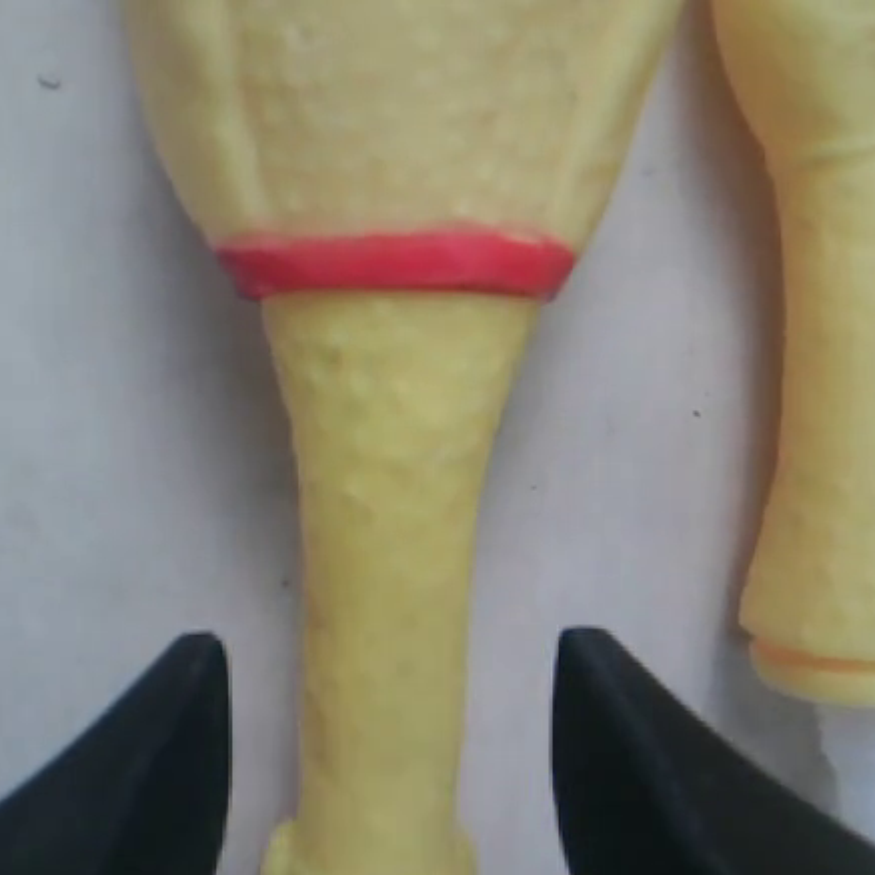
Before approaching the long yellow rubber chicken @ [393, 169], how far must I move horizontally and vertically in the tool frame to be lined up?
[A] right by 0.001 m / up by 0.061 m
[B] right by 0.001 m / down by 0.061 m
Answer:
A
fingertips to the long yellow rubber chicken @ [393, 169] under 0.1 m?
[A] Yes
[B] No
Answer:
A
